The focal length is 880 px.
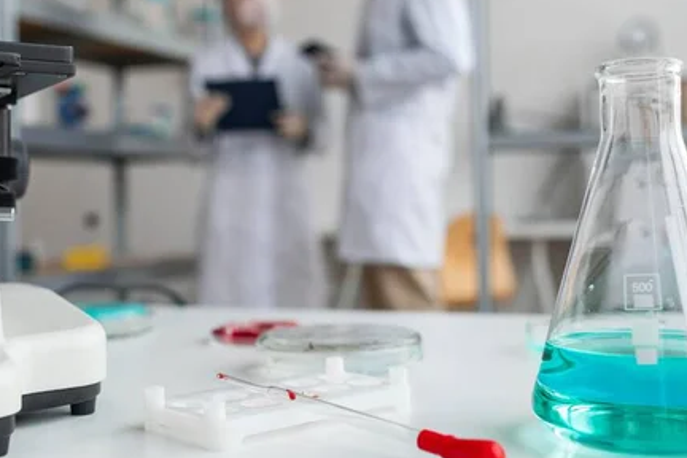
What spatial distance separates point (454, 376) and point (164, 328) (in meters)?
0.29

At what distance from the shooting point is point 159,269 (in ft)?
9.69

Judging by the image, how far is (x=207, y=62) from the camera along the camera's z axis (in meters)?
2.41

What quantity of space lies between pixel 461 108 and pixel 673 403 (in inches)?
135

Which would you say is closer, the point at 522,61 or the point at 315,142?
the point at 315,142

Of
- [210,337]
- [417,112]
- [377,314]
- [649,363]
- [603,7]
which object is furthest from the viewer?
[603,7]

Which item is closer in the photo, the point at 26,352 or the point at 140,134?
the point at 26,352

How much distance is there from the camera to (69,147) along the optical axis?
2333mm

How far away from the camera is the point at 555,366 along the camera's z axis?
367mm

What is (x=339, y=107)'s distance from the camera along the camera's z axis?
3.88m

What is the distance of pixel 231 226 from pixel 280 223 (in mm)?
138

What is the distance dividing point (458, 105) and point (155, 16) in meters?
1.38

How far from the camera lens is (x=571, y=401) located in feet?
1.15

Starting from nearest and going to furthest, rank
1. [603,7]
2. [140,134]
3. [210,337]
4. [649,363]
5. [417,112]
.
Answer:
1. [649,363]
2. [210,337]
3. [417,112]
4. [140,134]
5. [603,7]

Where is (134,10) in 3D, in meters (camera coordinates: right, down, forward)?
(-0.71, -0.74, 2.96)

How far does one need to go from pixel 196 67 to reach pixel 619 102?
2125mm

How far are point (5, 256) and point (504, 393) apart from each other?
1.62 m

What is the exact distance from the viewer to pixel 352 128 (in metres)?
2.09

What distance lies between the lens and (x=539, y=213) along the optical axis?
3591 mm

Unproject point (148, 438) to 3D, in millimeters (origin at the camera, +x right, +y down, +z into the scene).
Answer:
(-84, 90, 381)

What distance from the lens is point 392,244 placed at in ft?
6.54

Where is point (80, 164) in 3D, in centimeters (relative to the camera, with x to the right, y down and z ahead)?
(-125, -31, 416)

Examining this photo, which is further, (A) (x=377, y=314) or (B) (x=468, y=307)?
(B) (x=468, y=307)
